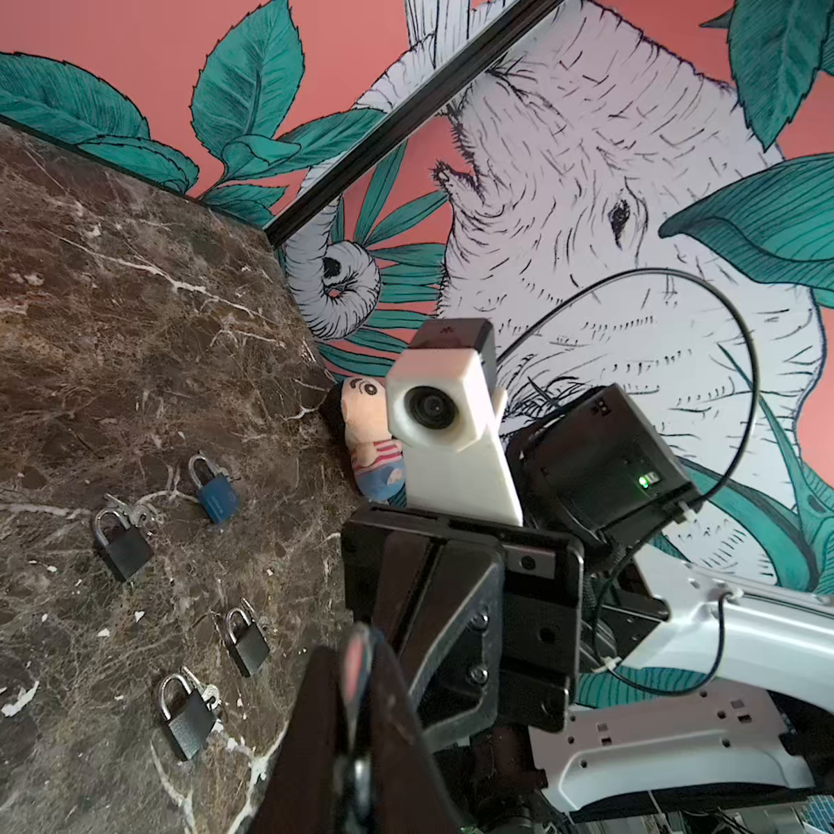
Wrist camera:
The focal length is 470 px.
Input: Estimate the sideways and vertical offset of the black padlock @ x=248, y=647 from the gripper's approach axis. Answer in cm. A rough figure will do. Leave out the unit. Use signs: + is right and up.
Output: (-8, -27)
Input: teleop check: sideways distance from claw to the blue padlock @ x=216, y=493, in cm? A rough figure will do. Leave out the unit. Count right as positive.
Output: -12
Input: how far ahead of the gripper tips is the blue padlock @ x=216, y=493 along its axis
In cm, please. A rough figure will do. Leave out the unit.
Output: 30
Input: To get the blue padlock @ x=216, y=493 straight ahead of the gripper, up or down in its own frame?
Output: down
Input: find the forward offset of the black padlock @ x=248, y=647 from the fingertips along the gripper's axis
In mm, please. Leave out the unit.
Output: 211
